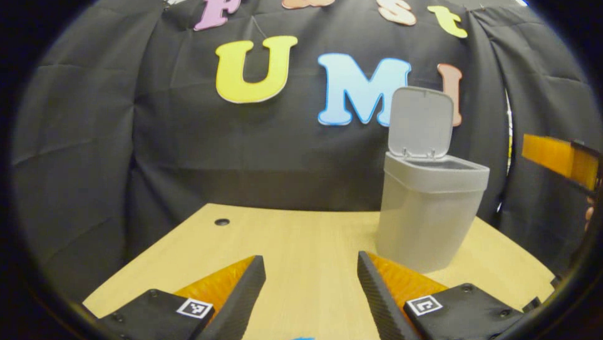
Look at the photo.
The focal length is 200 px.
With pixel 305,271 as zero, what's the depth of pixel 342,192? [cm]
23 cm behind.
From pixel 305,271, how far is pixel 283,66? [cm]
About 54 cm apart.
What's the spatial distance between pixel 350,284 and pixel 265,136? [cm]
They're about 44 cm apart.
How far away does pixel 265,136 sit from the point where this was shot? [cm]
52 cm or so.
In three-dimensional space, how far apart are pixel 423,82 and pixel 342,192? [cm]
About 43 cm apart.
